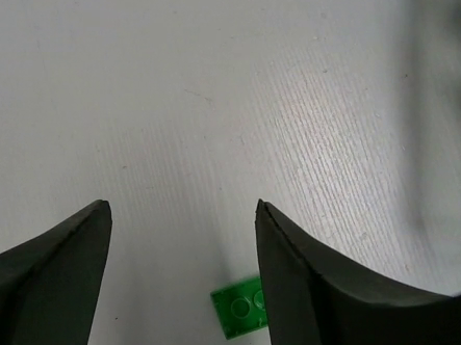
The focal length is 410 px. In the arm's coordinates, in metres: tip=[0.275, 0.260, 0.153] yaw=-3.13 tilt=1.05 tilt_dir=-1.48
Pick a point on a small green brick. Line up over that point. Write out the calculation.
Small green brick: at (239, 300)
Where the gripper would land: (216, 221)
Error right in the image ≈ 0.017 m
Error up in the image ≈ -0.052 m
Image right, in the arm's axes = (cos(yaw), sin(yaw)) = (cos(-3.13), sin(-3.13)) = (-1.000, -0.012)
Image up, in the arm's axes = (-sin(yaw), cos(yaw)) = (0.012, -1.000)
Move = error right * image right + error up * image up = 0.017 * (-1.000, -0.012) + (-0.052) * (0.012, -1.000) = (-0.018, 0.052) m
Goal = tip + move = (0.275, 0.260) + (-0.018, 0.052) = (0.257, 0.312) m
Distance to move = sqrt((-0.018)^2 + 0.052^2) = 0.055 m
Lined up before the move (within 0.02 m)? 0.055 >= 0.02, so no
